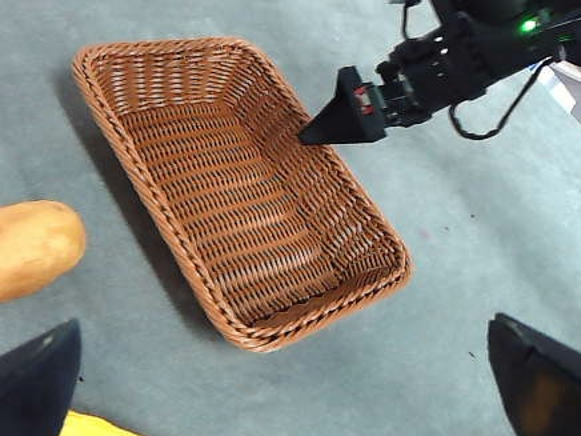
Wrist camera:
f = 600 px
Please compare the spot at pixel (x=103, y=340) and the spot at pixel (x=336, y=220) and say which is nearer to the camera.
Options: the spot at pixel (x=336, y=220) | the spot at pixel (x=103, y=340)
-> the spot at pixel (x=103, y=340)
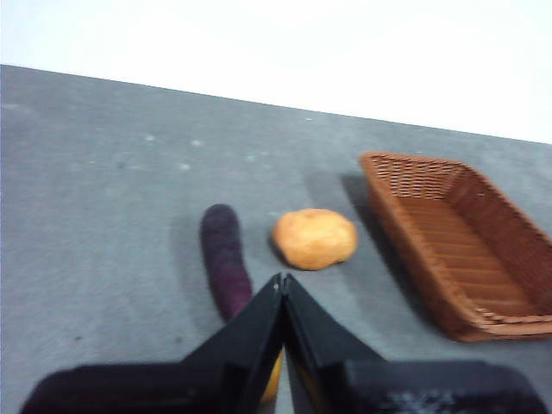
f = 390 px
Please compare the spot at pixel (x=122, y=345) and the spot at pixel (x=424, y=118) and say which is nearer to the camera.
Options: the spot at pixel (x=122, y=345) | the spot at pixel (x=424, y=118)
-> the spot at pixel (x=122, y=345)
